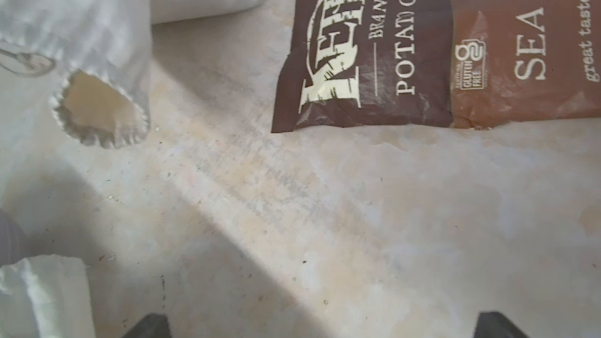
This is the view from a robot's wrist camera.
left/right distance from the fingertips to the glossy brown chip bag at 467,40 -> 9.7 cm to the right.
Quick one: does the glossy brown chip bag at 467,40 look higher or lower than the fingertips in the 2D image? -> The glossy brown chip bag at 467,40 is higher in the 2D image.
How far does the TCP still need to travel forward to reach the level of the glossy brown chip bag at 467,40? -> Looks like 17.1 cm.
